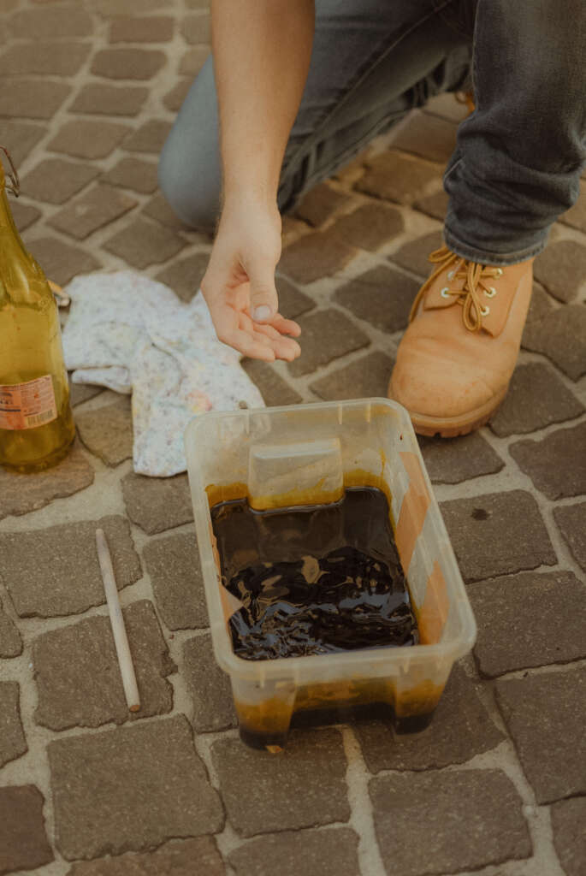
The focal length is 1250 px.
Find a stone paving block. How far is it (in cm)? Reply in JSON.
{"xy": [131, 789], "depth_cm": 93.4}
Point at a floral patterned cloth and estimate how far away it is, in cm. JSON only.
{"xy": [152, 360], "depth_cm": 122.2}
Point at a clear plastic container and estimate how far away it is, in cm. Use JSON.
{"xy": [322, 477], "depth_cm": 101.0}
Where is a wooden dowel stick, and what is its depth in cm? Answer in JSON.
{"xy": [116, 624], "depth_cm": 101.4}
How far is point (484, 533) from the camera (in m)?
1.085
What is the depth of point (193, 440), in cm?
98.1
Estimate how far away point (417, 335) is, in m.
1.191
